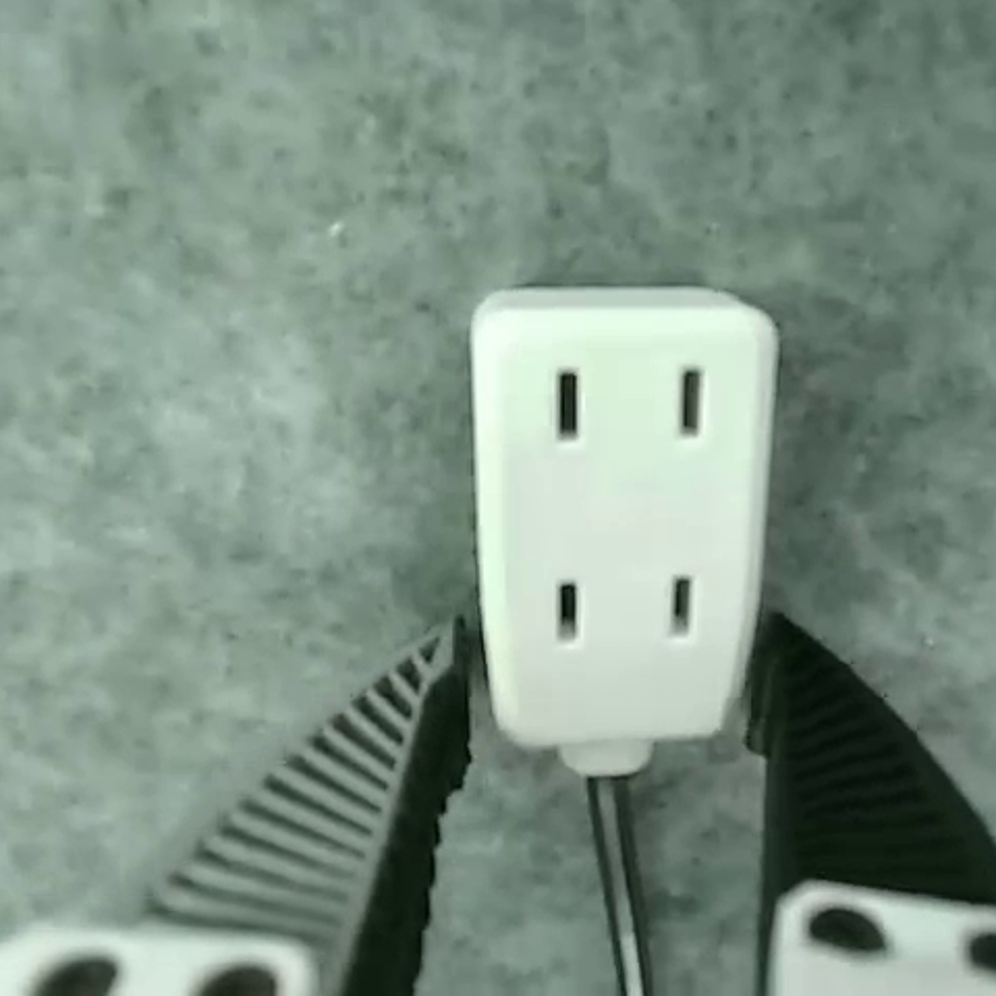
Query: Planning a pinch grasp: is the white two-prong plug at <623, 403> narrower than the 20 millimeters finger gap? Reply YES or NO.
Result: NO
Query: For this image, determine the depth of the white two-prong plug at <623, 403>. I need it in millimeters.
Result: roughly 98 millimeters
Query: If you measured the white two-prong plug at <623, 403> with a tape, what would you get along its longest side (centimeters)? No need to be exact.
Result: roughly 6 centimeters
